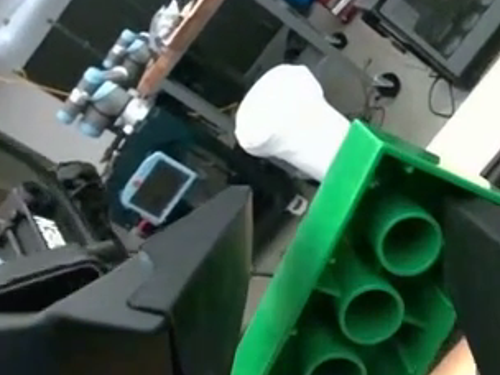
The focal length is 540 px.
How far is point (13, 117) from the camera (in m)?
4.44
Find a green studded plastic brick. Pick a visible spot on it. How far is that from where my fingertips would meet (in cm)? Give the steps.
Where the fingertips would meet: at (351, 201), depth: about 10.9 cm
Green studded plastic brick: at (349, 329), depth: about 9.6 cm
Ahead = object depth - fingertip depth = 9.6 - 10.9 = -1.3 cm
Right of the fingertips: about -0.2 cm
Down from the fingertips: about 2.1 cm
Straight-line distance = sqrt(ahead^2 + right^2 + down^2) = sqrt((-1.3)^2 + (-0.2)^2 + 2.1^2) = 2.5 cm
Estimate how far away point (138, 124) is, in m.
2.36
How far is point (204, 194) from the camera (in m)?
2.59
